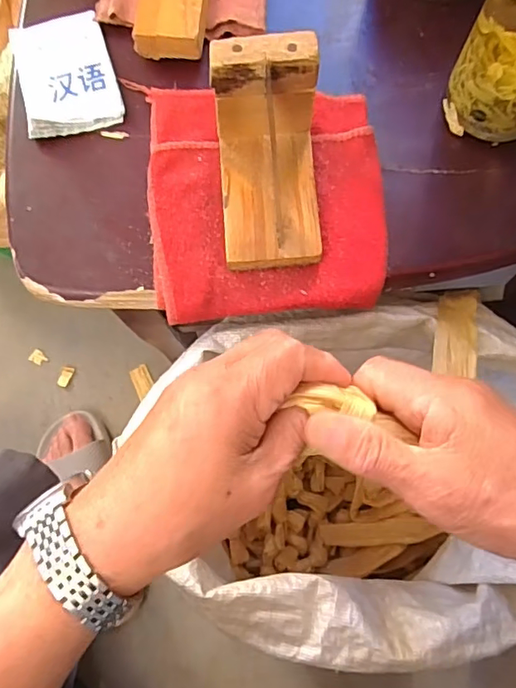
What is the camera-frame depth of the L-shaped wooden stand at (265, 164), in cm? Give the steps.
Edge pixels: (263, 34), (268, 268)
Actual size across the line of sight ~ 13.9 cm
Size in pixels = sqrt((268 - 263)**2 + (268 - 34)**2) = 234 px
Focal length ~ 520 px
Depth = focal length * actual size / size in pixels = 520 * 13.9 / 234 = 30.9 cm
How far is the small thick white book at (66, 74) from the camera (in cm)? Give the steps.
Edge pixels: (51, 19), (78, 134)
Actual size across the line of sight ~ 8.5 cm
Size in pixels = sqrt((78 - 51)**2 + (134 - 19)**2) = 118 px
Depth = focal length * actual size / size in pixels = 520 * 8.5 / 118 = 37.5 cm
